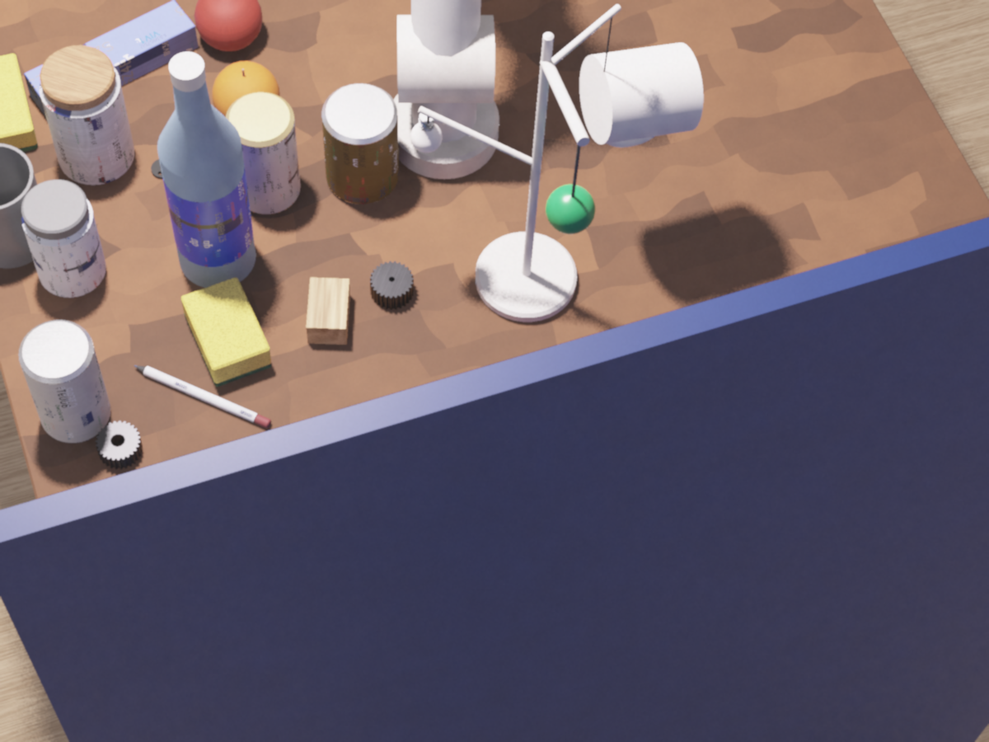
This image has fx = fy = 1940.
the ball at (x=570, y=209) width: 0.04 meters
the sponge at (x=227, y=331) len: 0.10 meters
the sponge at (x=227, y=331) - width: 0.06 meters
